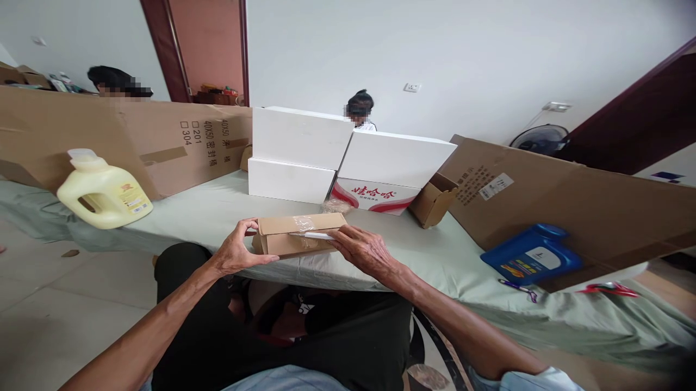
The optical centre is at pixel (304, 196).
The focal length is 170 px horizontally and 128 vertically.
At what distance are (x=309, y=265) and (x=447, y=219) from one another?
747 millimetres

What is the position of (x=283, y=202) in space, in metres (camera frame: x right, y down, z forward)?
(-0.092, 0.034, 0.755)

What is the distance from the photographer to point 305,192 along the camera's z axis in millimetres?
726

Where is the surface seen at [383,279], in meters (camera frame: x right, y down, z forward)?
(0.131, 0.182, 0.285)

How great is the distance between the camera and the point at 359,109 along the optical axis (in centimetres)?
116.3

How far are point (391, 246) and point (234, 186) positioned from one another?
0.759m

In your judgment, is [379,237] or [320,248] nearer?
[379,237]

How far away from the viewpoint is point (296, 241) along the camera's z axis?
1.188 feet

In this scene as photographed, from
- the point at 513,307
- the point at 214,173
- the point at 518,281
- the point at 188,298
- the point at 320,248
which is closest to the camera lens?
the point at 188,298

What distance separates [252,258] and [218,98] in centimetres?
635.6

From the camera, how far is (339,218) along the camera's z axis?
42.2cm

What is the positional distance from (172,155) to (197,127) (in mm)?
172

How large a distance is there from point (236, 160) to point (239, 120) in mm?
266

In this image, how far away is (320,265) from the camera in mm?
496

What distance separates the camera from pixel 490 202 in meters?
0.670

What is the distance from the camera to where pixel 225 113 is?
2.386 ft

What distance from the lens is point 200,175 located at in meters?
0.805

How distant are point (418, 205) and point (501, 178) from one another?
0.304m

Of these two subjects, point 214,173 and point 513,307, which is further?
point 214,173

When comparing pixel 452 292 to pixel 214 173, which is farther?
pixel 214 173

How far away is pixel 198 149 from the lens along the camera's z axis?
72.0 centimetres

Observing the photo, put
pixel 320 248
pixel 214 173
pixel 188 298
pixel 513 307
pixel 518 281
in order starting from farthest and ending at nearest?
pixel 214 173 → pixel 518 281 → pixel 513 307 → pixel 320 248 → pixel 188 298

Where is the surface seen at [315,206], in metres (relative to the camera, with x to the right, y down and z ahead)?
(0.049, 0.058, 0.766)
